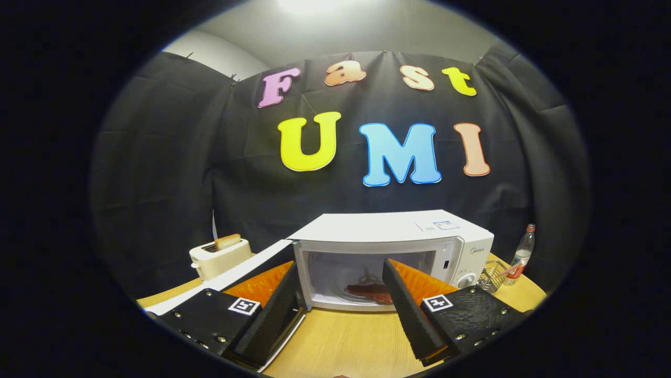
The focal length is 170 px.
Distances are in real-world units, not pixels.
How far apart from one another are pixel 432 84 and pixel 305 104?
699 mm

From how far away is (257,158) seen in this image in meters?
0.780

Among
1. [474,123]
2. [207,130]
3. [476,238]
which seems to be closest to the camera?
[476,238]

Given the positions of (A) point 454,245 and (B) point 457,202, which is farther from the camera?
(B) point 457,202

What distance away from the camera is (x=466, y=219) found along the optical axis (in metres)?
0.592

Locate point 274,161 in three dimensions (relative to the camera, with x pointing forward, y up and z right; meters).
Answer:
(0.774, 0.191, -0.319)

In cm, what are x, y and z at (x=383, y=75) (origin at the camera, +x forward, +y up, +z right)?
(67.9, 74.1, 23.2)

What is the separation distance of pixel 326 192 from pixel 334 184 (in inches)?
2.03

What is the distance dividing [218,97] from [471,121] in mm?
1482

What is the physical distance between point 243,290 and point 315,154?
2.372 ft

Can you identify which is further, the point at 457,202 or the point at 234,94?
the point at 234,94

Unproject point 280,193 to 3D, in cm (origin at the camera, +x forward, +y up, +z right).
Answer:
(76.4, 1.0, -27.9)

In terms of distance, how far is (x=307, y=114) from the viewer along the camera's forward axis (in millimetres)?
758

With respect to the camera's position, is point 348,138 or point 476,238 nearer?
point 476,238

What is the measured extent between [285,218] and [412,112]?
2.699 ft

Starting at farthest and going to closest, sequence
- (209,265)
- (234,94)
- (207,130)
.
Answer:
(234,94) → (207,130) → (209,265)

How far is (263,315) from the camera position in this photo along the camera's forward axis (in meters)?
0.061

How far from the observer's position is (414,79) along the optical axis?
64.7 centimetres

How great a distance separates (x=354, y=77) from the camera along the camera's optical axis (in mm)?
713

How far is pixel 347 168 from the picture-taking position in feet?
2.361

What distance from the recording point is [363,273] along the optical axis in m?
0.444

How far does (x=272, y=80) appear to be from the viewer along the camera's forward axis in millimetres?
789

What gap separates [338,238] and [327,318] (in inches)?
9.85
